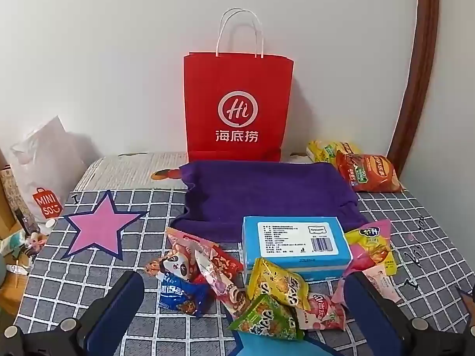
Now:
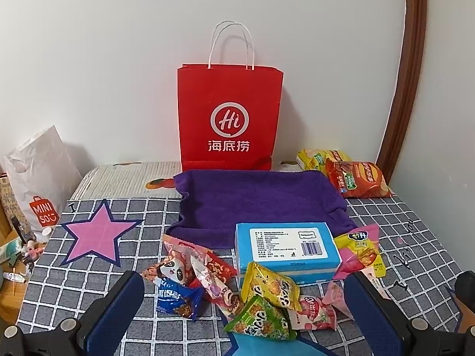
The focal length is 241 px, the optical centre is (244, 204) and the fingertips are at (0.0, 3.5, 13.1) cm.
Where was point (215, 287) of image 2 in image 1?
[220, 283]
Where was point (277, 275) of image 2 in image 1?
[285, 272]
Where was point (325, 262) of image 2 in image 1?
[335, 259]
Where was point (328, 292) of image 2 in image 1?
[337, 290]
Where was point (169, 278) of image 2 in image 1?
[173, 273]
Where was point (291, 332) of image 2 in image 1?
[298, 332]
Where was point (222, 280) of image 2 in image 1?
[228, 276]
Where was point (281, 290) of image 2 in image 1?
[289, 288]
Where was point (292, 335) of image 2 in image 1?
[299, 335]
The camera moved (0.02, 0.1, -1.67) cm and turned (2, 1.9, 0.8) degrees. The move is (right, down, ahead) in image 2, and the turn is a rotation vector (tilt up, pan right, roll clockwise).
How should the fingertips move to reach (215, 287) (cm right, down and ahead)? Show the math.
Same point in image 1: (220, 283)
Lens distortion: small
Corrected for the turn = (220, 283) rotated by (-2, -1.9, -0.8) degrees = (213, 293)
Parallax in y = 293 − 287 = 6 px, too small to triangulate
Depth by eye ≈ 29.9 cm
Right of the camera ≈ -3.9 cm
Down from the camera ≈ 10.8 cm
Offset = (right, down, depth) − fingertips = (-3.9, 10.8, 29.9) − (0.0, 3.5, 13.1) = (-3.9, 7.3, 16.8) cm
If I closed now, would that point be between the fingertips? no
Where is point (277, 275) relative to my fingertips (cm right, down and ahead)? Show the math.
Same point in image 1: (285, 272)
Lens distortion: small
Corrected for the turn = (285, 272) rotated by (-2, -1.9, -0.8) degrees = (278, 280)
Parallax in y = 280 − 275 = 5 px, too small to triangulate
Depth by eye ≈ 31.1 cm
Right of the camera ≈ 4.4 cm
Down from the camera ≈ 9.5 cm
Offset = (right, down, depth) − fingertips = (4.4, 9.5, 31.1) − (0.0, 3.5, 13.1) = (4.4, 6.0, 18.0) cm
If I closed now, would that point be between the fingertips? no
